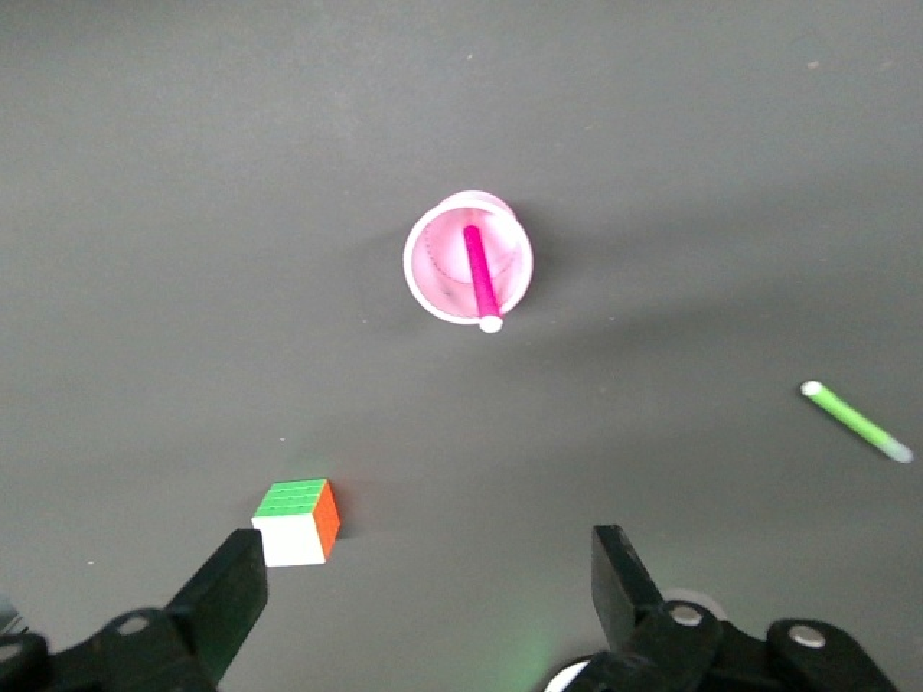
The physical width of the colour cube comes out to 8.7cm.
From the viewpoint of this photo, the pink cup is 49.1cm away.
